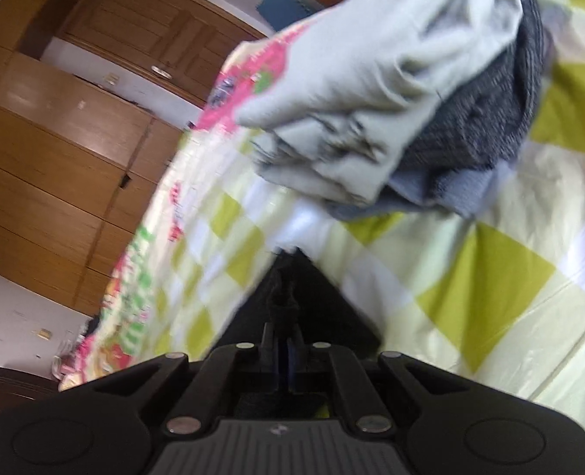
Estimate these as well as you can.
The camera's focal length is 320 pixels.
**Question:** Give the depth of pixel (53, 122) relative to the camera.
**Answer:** About 169.1 cm.

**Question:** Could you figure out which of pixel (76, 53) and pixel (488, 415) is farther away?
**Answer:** Pixel (76, 53).

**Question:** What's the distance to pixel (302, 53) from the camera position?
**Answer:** About 25.6 cm.

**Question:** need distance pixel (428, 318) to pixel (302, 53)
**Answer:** About 23.8 cm.

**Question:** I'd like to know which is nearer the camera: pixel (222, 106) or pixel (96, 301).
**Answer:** Pixel (222, 106).

